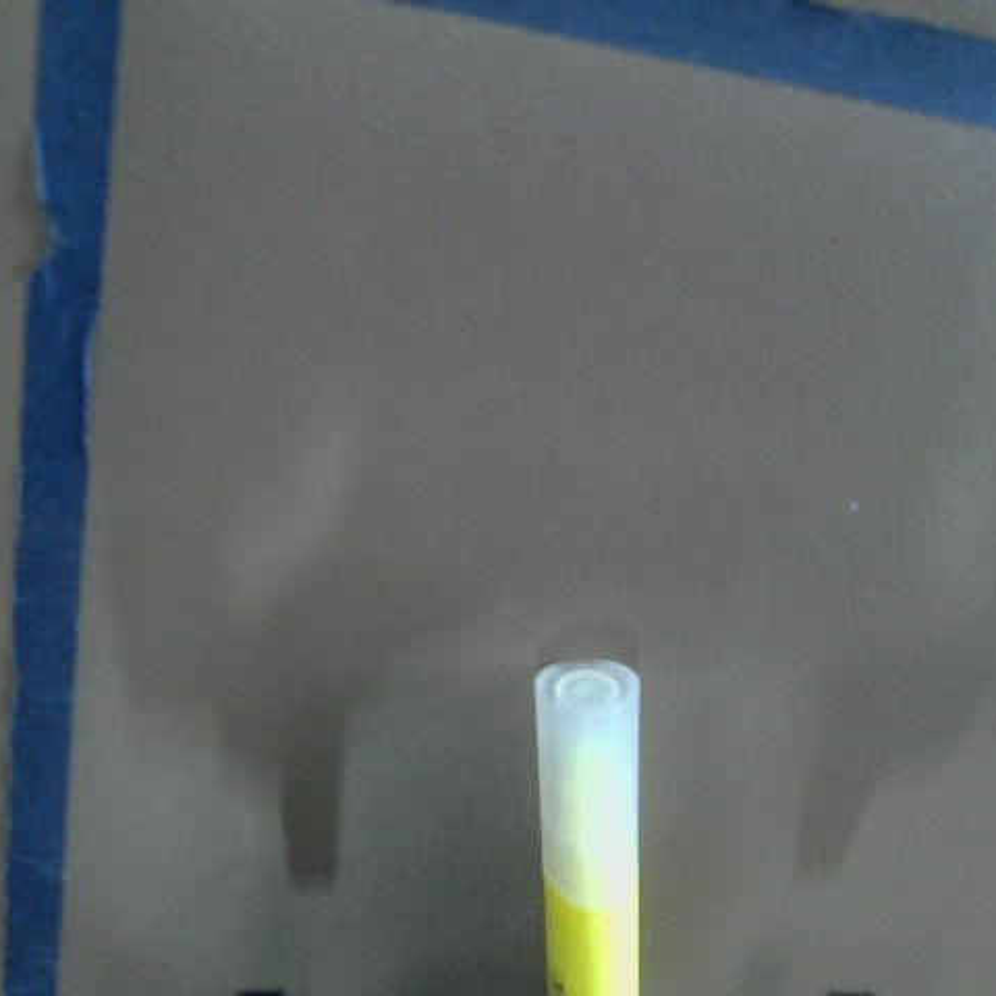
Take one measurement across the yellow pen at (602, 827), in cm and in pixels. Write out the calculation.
Real span ~ 1.5 cm
Endpoints: (542, 827), (638, 827)
Apparent span = 638 - 542 = 96 px
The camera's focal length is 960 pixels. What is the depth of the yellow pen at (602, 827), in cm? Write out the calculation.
Depth = focal length * real span / apparent span = 960 * 1.5 / 96 = 15.0 cm
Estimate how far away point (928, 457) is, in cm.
14.1
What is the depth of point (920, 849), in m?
0.166
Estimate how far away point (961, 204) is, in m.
0.129
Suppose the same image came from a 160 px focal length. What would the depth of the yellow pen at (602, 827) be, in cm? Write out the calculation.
Depth = focal length * real span / apparent span = 160 * 1.5 / 96 = 2.5 cm
